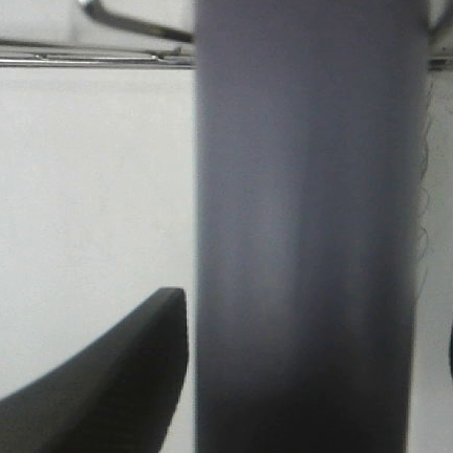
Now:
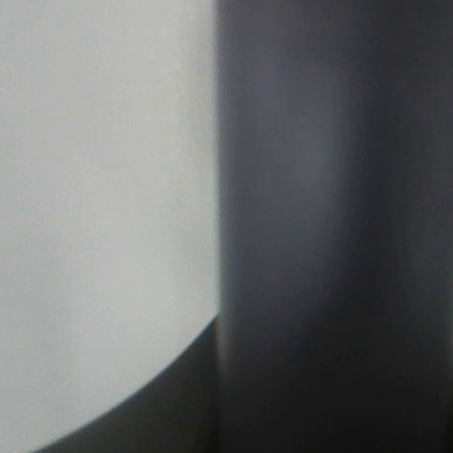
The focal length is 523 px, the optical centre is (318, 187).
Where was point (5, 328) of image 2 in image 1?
out of view
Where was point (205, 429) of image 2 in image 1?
on the gripper
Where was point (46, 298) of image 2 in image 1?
out of view
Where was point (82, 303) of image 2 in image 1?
out of view
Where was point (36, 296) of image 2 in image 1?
out of view
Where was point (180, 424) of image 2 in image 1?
on the gripper
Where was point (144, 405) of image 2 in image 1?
on the gripper
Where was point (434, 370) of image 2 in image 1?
on the gripper
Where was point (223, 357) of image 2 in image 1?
on the gripper
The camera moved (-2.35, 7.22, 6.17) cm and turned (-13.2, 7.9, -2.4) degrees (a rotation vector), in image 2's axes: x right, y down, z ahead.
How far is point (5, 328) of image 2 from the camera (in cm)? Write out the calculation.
In image 1: out of view, so can't triangulate
Depth: about 19.9 cm
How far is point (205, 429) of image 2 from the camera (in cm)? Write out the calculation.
In image 1: it moves with the camera, so can't triangulate
Depth: about 6.7 cm
